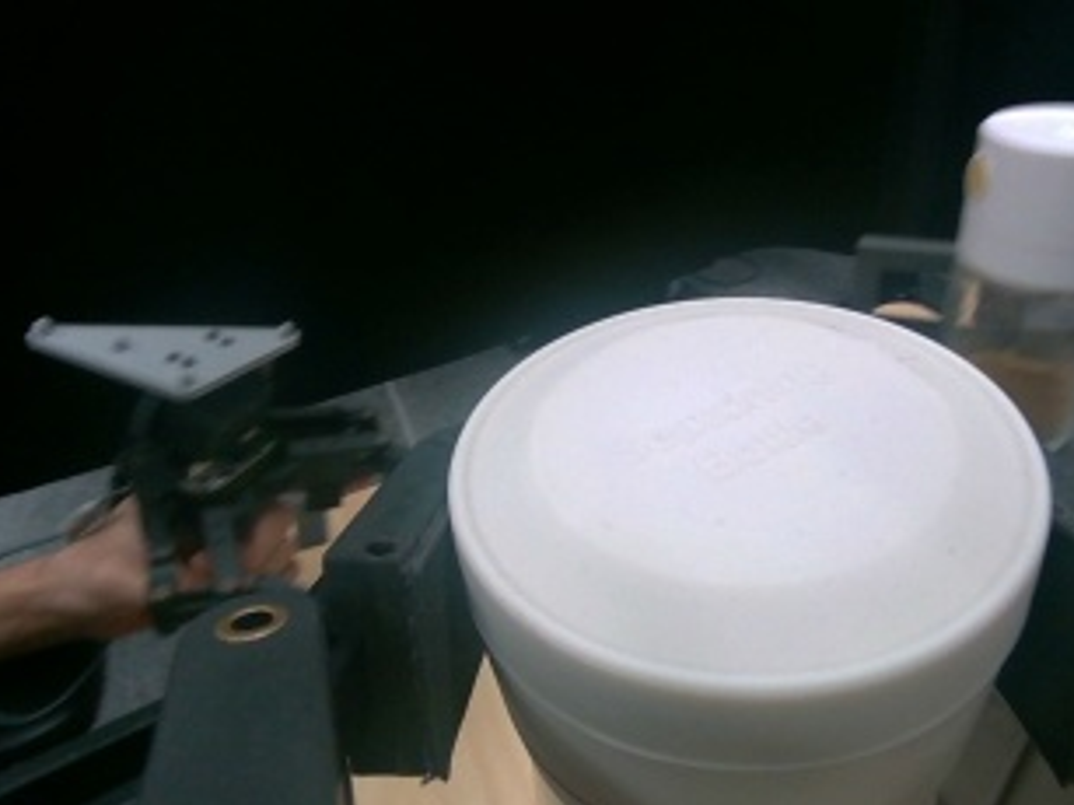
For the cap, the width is 2.3 in.
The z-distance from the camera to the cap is 3.2 in.
